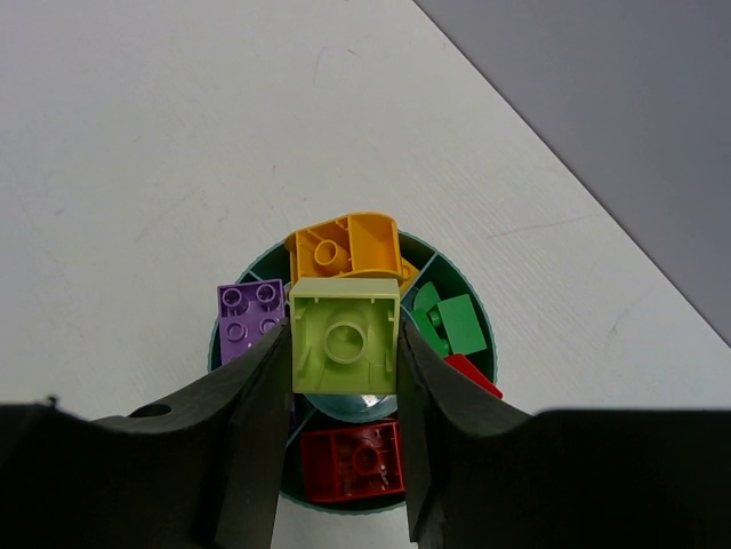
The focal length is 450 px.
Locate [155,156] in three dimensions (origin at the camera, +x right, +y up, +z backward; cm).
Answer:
(-16.7, 9.9, -35.3)

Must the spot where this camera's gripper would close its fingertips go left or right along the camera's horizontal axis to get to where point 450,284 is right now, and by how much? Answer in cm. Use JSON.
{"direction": "right", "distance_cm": 5.5}

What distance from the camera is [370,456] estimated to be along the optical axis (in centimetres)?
21.3

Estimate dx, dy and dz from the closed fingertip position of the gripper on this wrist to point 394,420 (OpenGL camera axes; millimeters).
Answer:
(20, -51, -67)

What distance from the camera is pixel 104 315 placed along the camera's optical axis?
0.318 metres

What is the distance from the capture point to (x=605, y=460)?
32mm

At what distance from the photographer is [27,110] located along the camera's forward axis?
0.355m

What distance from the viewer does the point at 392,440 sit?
214mm

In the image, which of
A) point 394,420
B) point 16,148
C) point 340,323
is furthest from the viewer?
point 16,148

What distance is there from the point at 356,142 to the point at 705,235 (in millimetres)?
266

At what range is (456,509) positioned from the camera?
0.062m

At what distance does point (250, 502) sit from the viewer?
0.086m

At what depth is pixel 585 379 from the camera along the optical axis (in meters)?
0.333

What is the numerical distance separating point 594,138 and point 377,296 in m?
0.295

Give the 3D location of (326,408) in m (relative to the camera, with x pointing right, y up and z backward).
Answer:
(-0.018, -0.057, -0.200)

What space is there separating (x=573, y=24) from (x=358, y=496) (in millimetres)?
325

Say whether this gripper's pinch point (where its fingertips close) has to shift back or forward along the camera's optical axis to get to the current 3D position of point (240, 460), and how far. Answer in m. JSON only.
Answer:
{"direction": "back", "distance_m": 0.071}

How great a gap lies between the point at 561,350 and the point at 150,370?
0.985 feet

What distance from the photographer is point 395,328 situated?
0.439 feet

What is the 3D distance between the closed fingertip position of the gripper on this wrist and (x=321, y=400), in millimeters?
67

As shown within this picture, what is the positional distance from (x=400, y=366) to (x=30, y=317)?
313 millimetres

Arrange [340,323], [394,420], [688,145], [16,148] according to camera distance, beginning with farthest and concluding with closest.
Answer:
[16,148] → [688,145] → [394,420] → [340,323]

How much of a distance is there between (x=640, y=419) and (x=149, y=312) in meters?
0.338

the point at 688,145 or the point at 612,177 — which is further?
the point at 612,177

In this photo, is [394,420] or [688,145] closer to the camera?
[394,420]

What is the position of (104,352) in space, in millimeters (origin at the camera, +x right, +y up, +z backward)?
(-184, -50, -312)

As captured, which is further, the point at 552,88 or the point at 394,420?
the point at 552,88
